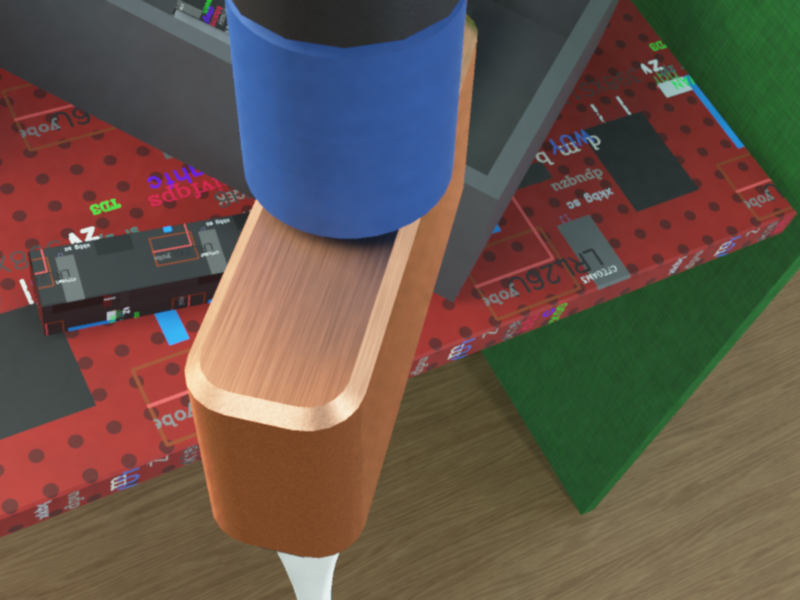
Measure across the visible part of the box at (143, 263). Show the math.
Physical span ≈ 5.3 cm
Endpoints: (138, 232), (152, 313)
Apparent span = sqrt((152 - 138)^2 + (313 - 232)^2) = 82 px
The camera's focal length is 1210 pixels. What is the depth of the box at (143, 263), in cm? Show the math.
Distance from the camera = focal length * physical span / apparent span = 1210 * 5.3 / 82 = 78.2 cm
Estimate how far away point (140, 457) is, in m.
0.734
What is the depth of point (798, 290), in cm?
174.9
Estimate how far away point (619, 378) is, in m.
1.315
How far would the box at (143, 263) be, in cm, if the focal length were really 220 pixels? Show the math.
Distance from the camera = focal length * physical span / apparent span = 220 * 5.3 / 82 = 14.2 cm
